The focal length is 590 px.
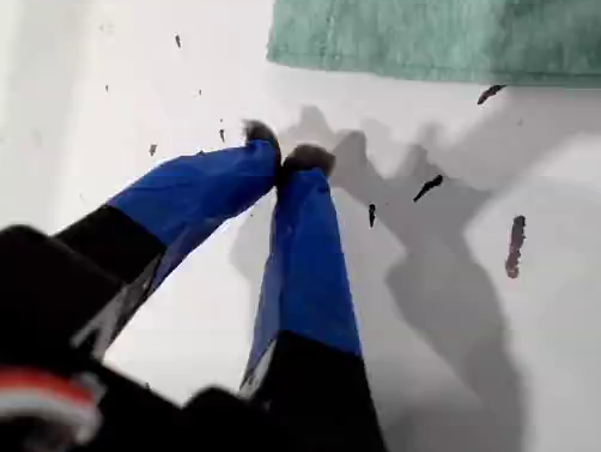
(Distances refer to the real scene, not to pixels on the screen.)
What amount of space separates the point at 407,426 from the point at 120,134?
0.14 metres

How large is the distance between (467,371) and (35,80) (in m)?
0.19

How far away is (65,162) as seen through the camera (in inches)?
9.04

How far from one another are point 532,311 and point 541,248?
0.02 metres

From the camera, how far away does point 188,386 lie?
229mm

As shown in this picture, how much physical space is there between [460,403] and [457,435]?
0.43 inches

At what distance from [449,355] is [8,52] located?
0.20 metres

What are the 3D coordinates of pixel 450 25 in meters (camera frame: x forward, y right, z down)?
(0.155, 0.039, -0.053)

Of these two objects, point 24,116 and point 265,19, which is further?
point 24,116

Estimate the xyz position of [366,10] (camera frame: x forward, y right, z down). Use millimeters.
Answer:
(163, 18, -60)

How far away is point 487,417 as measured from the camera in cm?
17.8

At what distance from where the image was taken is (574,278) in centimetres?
15.7

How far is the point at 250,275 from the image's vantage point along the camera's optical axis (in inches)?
8.01

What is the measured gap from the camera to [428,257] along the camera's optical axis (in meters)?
0.17

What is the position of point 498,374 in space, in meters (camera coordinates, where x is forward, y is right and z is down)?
(0.173, 0.057, 0.043)

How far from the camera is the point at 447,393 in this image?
0.595 ft

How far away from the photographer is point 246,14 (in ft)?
0.59

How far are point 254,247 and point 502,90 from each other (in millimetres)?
92

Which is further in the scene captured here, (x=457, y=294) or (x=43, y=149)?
(x=43, y=149)

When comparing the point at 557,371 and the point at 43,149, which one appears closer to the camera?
the point at 557,371

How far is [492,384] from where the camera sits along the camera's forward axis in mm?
174
